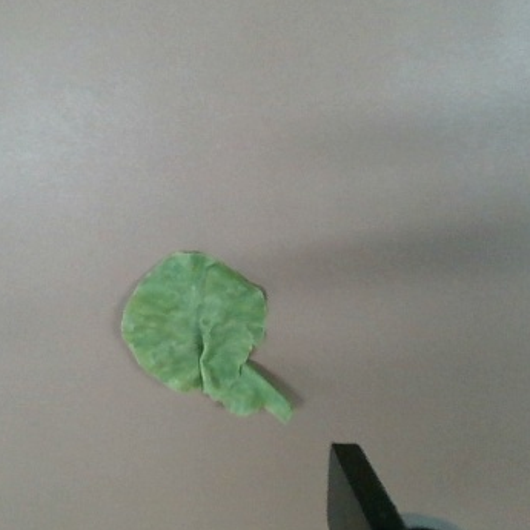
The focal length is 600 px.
How far is it, along the gripper's heading, from the fingertips to the crinkled dull-green lettuce leaf? Tell me briefly.

29.1 cm ahead.

How far does the crinkled dull-green lettuce leaf sit to either side of the jaws? Tell me briefly.

Looks like 1.2 cm to the right.

